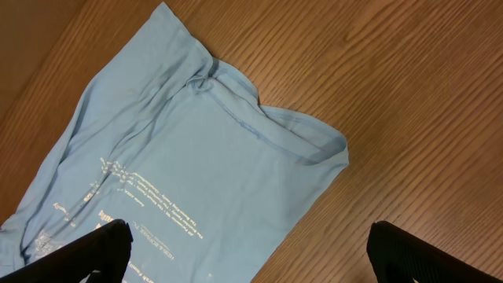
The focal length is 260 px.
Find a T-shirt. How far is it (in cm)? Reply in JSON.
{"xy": [177, 158], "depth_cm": 40.9}
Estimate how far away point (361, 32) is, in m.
0.354
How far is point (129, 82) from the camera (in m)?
0.422
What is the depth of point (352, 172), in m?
0.361
